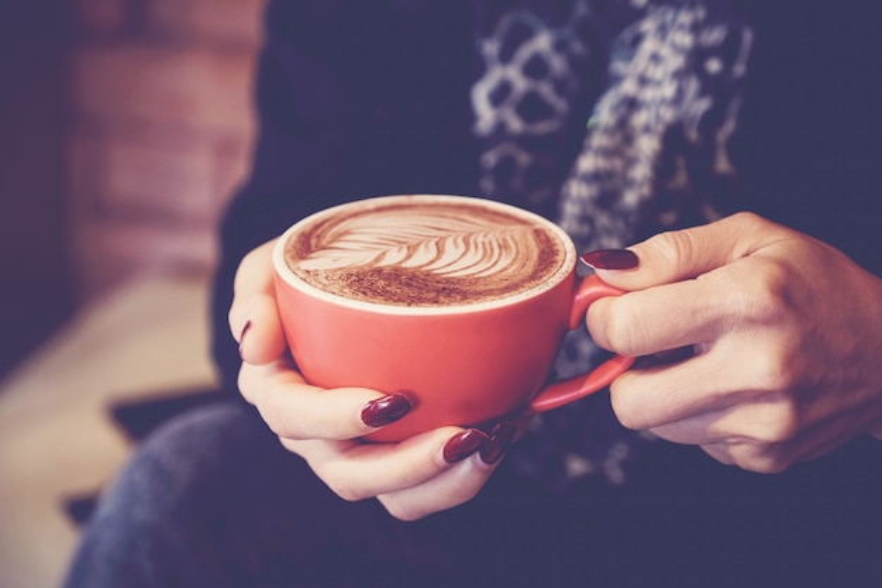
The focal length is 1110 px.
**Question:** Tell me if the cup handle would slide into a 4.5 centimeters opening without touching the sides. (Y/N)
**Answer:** Y

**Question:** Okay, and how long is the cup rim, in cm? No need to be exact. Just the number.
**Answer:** 11

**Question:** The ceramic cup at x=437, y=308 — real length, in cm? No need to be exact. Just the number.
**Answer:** 13

